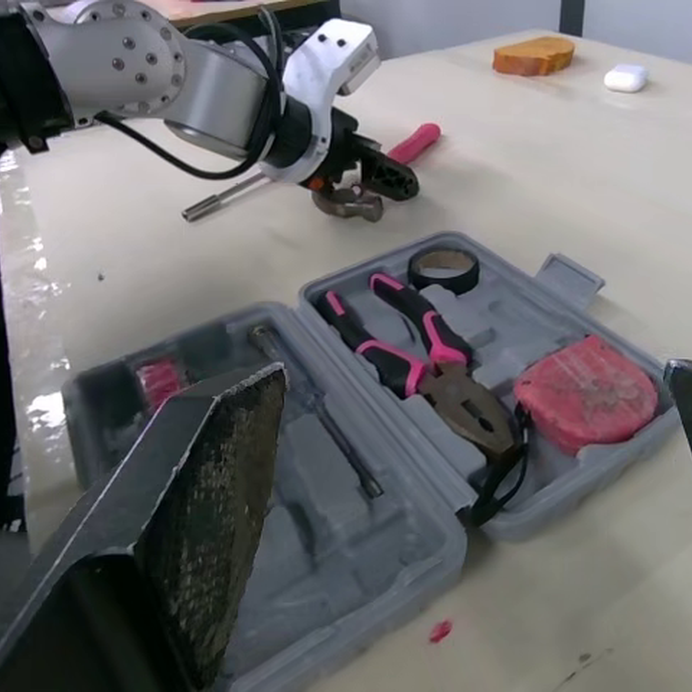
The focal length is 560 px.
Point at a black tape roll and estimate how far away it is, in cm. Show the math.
Position in the image: (430, 260)
Edge pixels: (410, 265), (478, 274)
Apparent span = √((478 - 410)² + (274 - 265)²) = 69 px
Real span ≈ 4.3 cm
Depth = focal length · real span / apparent span = 560 · 4.3 / 69 = 34.9 cm
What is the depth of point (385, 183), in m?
0.430
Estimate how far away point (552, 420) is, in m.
0.244
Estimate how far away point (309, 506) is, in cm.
22.7
